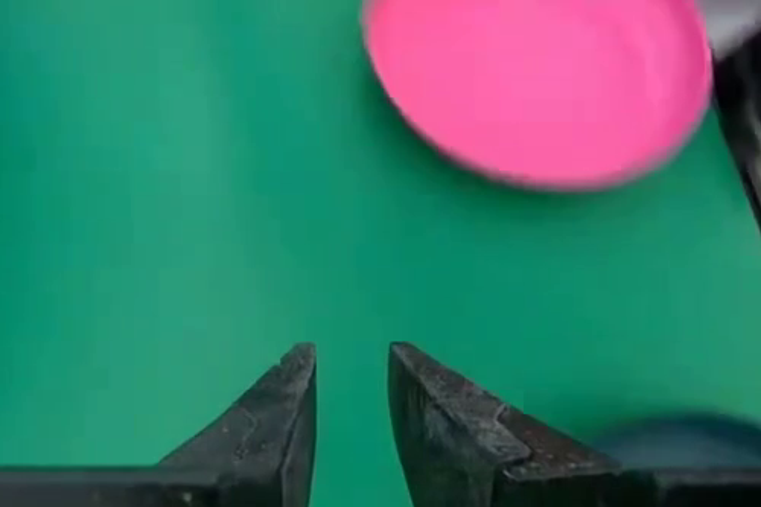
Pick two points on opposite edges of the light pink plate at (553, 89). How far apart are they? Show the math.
True size ≈ 20.0 cm
Edges: (388, 95), (708, 95)
Apparent size = 708 - 388 = 320 px
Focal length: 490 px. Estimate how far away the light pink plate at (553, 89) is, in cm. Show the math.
Distance from the camera = focal length * true size / apparent size = 490 * 20.0 / 320 = 30.6 cm
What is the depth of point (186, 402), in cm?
25.1
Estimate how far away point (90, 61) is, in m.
0.313
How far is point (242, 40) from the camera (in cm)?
32.3
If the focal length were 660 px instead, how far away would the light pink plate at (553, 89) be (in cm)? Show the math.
Distance from the camera = focal length * true size / apparent size = 660 * 20.0 / 320 = 41.2 cm
